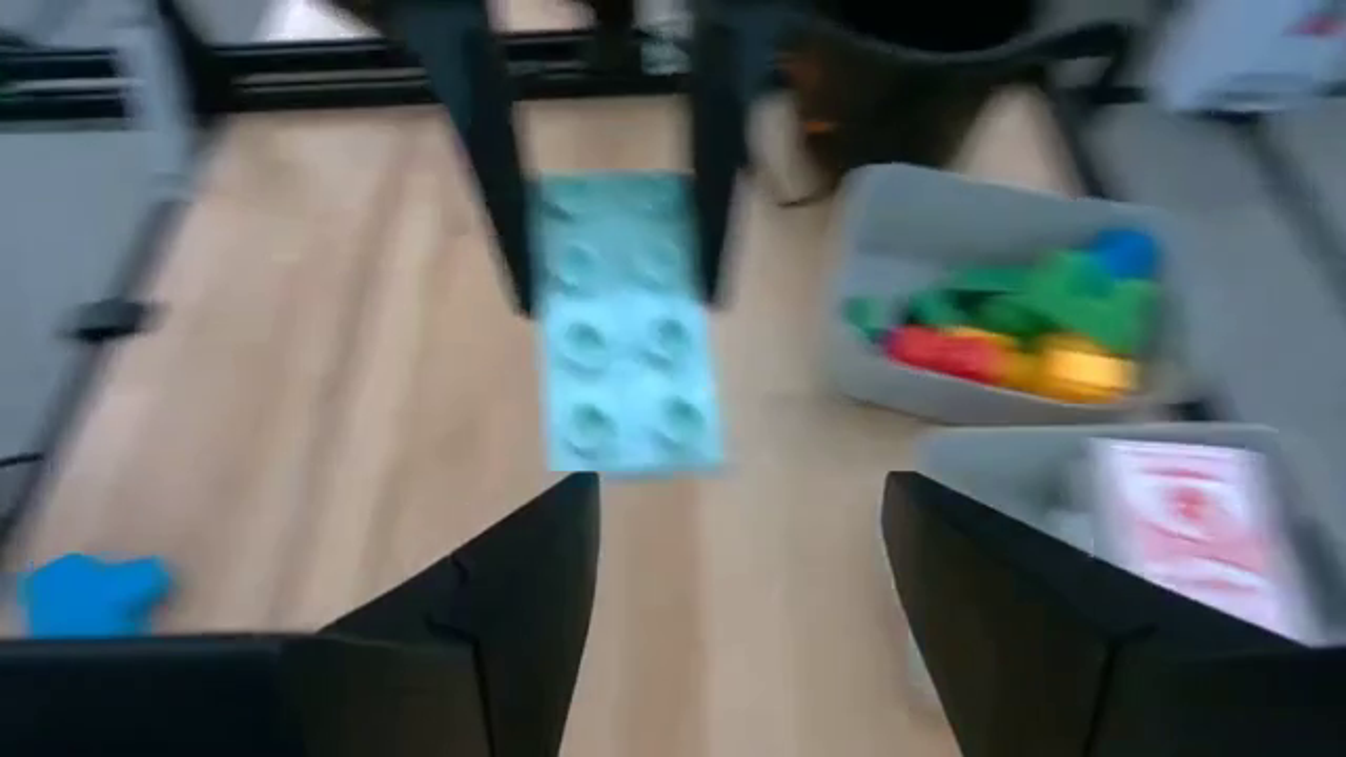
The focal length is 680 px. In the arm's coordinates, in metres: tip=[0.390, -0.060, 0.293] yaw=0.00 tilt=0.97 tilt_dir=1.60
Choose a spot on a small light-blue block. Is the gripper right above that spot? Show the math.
Small light-blue block: pixel (623, 345)
Going straight down, the gripper lands at: (721, 747)
Error right in the image ≈ -0.021 m
Error up in the image ≈ 0.033 m
Image right, in the arm's axes = (cos(yaw), sin(yaw)) = (cos(0.00), sin(0.00)) = (1.000, 0.000)
Image up, in the arm's axes = (-sin(yaw), cos(yaw)) = (0.000, 1.000)
Move = error right · image right + error up · image up = -0.021 · (1.000, 0.000) + 0.033 · (0.000, 1.000) = (-0.021, 0.033) m
New position = tip + move = (0.390, -0.060) + (-0.021, 0.033) = (0.369, -0.027) m
Distance to move = √((-0.021)² + 0.033²) = 0.039 m
Lined up (within 0.02 m)? 0.039 ≥ 0.02, so no
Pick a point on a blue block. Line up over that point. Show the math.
Blue block: pixel (1124, 249)
Going straight down, the gripper lands at: (721, 747)
Error right in the image ≈ 0.250 m
Error up in the image ≈ 0.256 m
Image right, in the arm's axes = (cos(yaw), sin(yaw)) = (cos(0.00), sin(0.00)) = (1.000, 0.000)
Image up, in the arm's axes = (-sin(yaw), cos(yaw)) = (0.000, 1.000)
Move = error right · image right + error up · image up = 0.250 · (1.000, 0.000) + 0.256 · (0.000, 1.000) = (0.250, 0.256) m
New position = tip + move = (0.390, -0.060) + (0.250, 0.256) = (0.640, 0.196) m
Distance to move = √(0.250² + 0.256²) = 0.358 m
Lined up already (within 0.02 m)? 0.358 ≥ 0.02, so no
